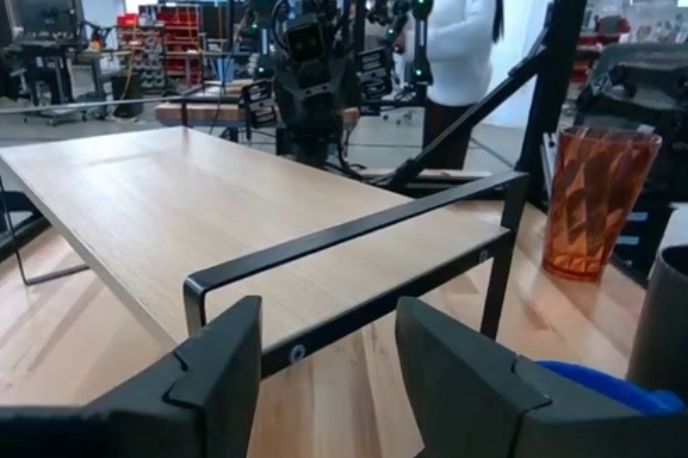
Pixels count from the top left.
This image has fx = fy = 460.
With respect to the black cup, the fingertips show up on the left side of the frame.
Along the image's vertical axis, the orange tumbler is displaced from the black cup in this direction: up.
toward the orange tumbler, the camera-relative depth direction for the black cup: farther
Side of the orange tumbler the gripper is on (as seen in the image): left
